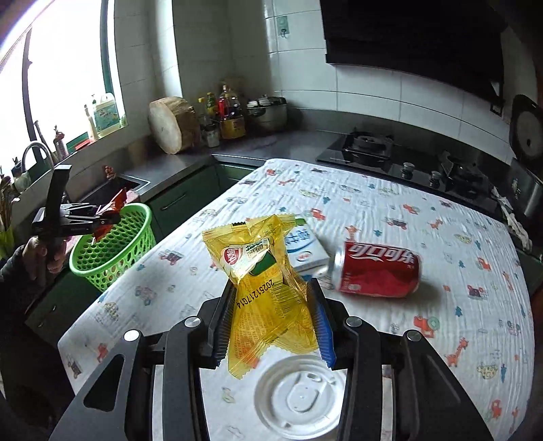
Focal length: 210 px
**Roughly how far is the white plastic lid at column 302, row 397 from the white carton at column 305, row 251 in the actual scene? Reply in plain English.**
Straight-line distance, the white plastic lid at column 302, row 397 to the white carton at column 305, row 251: 0.182 m.

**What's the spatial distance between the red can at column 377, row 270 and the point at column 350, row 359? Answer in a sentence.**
The real-world distance between the red can at column 377, row 270 and the point at column 350, row 359 is approximately 0.182 m.

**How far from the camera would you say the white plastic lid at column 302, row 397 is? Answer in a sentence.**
The white plastic lid at column 302, row 397 is at a depth of 0.164 m.

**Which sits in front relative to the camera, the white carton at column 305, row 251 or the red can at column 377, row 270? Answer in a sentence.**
Out of the white carton at column 305, row 251 and the red can at column 377, row 270, closest to the camera is the red can.

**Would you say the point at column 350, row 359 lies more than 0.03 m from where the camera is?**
yep

